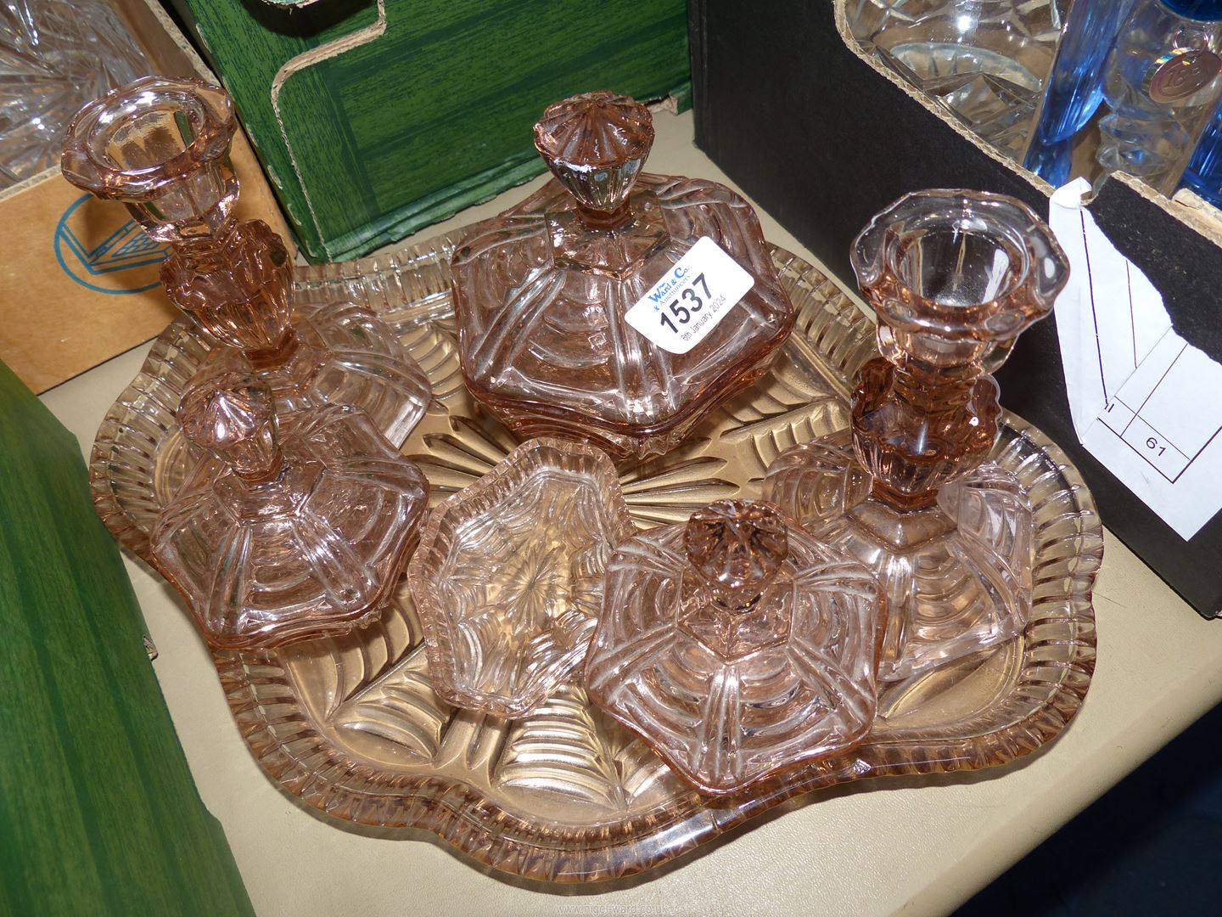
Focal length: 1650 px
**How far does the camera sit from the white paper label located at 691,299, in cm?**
53.3 centimetres

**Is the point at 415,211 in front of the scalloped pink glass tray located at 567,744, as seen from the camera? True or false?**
false

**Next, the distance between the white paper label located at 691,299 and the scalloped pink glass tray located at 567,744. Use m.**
0.147 metres

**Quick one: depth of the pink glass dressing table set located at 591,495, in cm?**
52.6 centimetres

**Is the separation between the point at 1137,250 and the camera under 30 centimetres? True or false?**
false

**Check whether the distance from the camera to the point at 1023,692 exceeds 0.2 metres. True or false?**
true

